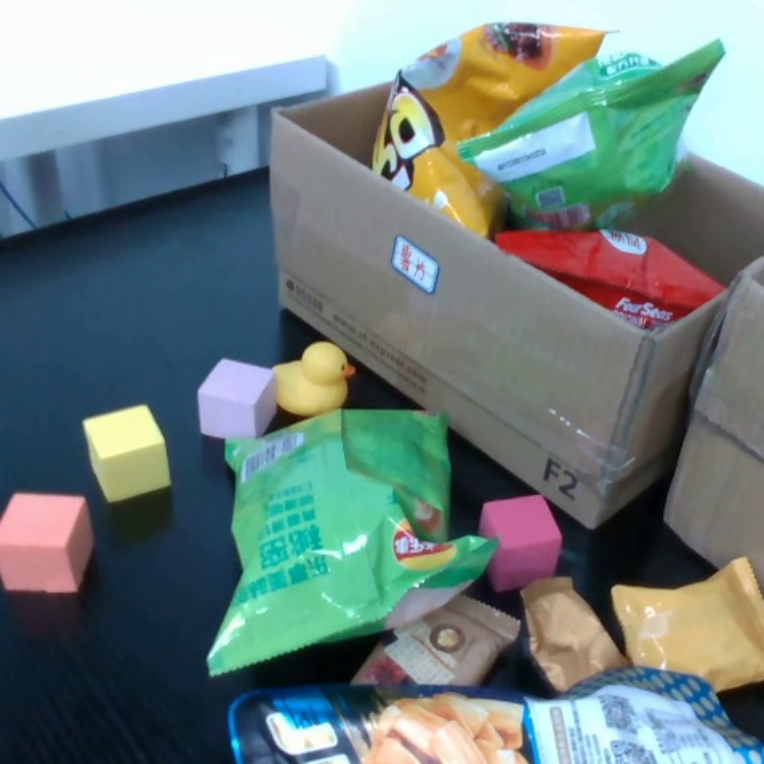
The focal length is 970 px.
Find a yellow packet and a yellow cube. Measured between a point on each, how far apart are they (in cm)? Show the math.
Yellow packet: at (705, 630), depth ≈ 52.3 cm
Yellow cube: at (127, 452), depth ≈ 54.7 cm
Difference in the image plane ≈ 33.3 cm
Depth difference = 54.7 − 52.3 = 2.4 cm
Distance = √(difference in the image plane² + depth difference²) = √(33.3² + 2.4²) = 33.4 cm
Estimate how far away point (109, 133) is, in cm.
85.0
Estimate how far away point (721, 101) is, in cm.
66.6
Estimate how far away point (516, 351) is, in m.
0.560
